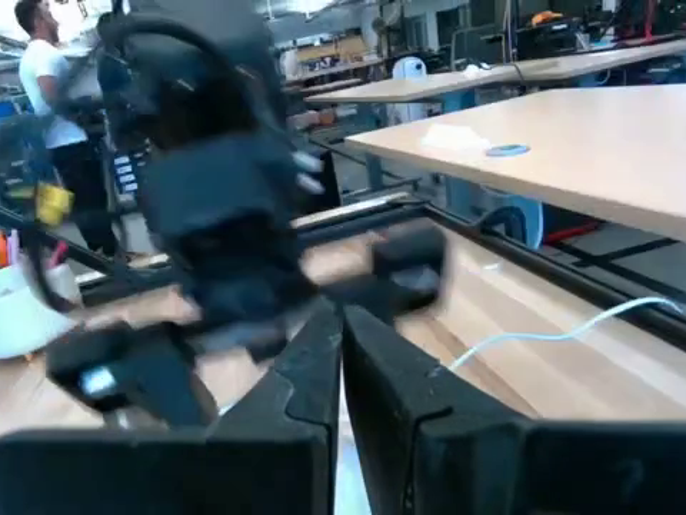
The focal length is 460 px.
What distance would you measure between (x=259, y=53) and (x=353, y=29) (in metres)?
4.59

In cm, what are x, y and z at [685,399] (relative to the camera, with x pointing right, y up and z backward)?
(23.8, -10.0, -34.5)

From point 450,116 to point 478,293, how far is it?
1.05 metres

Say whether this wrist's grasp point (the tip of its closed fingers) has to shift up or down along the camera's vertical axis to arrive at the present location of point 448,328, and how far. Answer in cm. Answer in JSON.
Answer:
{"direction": "down", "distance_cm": 5.3}

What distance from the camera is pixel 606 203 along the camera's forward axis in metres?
0.58

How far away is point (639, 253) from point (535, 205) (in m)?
1.78

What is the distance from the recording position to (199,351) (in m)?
0.21

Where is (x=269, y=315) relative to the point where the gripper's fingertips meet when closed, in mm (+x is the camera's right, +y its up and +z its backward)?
(-34, -8, -100)

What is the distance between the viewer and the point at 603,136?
2.803 feet

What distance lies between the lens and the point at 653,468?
3.8 centimetres

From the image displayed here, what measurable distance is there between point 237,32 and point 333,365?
0.563ft

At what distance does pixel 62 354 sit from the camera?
186mm

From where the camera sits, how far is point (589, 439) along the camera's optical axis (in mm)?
37

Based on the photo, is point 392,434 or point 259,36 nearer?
point 392,434

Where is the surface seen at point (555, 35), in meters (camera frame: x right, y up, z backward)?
(1.410, 1.488, -3.226)

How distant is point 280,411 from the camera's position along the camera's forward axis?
6.1 centimetres

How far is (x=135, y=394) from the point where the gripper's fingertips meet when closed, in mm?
122

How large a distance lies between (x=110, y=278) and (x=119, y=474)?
78.5 centimetres

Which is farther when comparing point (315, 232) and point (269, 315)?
point (315, 232)

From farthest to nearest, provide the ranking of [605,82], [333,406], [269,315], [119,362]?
1. [605,82]
2. [269,315]
3. [119,362]
4. [333,406]

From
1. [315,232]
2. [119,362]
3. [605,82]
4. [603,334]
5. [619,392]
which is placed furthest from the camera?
[605,82]

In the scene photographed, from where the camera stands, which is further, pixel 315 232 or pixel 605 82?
pixel 605 82

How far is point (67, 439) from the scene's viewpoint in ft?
0.11

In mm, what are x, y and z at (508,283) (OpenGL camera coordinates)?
(186, -30, -546)

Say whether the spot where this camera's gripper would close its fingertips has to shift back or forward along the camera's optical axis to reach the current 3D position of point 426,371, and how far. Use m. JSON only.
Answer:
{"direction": "back", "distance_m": 0.036}

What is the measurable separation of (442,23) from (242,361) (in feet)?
14.88

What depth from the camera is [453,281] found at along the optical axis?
577 mm
